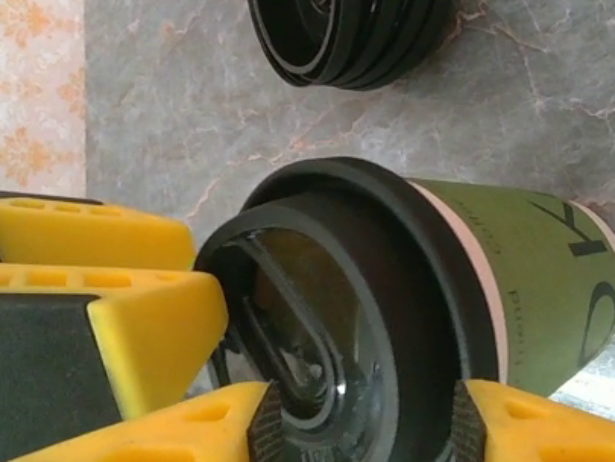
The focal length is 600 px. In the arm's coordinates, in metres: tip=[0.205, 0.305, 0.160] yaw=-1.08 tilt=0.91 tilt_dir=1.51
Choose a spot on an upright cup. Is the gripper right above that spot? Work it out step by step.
Upright cup: at (541, 281)
Spot straight below the gripper: (493, 359)
Gap right in the image ≈ -0.010 m (as if seen from straight overhead; perspective puts the point's pixel right of the landing spot)
Gap up in the image ≈ 0.009 m
Image right, in the arm's axes = (cos(yaw), sin(yaw)) = (cos(-1.08), sin(-1.08)) = (0.471, -0.882)
Image up, in the arm's axes = (-sin(yaw), cos(yaw)) = (0.882, 0.471)
Move = gap right × image right + gap up × image up = -0.010 × (0.471, -0.882) + 0.009 × (0.882, 0.471) = (0.003, 0.013) m
Target = tip + move = (0.205, 0.305) + (0.003, 0.013) = (0.208, 0.318) m
Length of the move = √(0.003² + 0.013²) = 0.013 m
Lined up (within 0.02 m)? 0.013 < 0.02, so yes
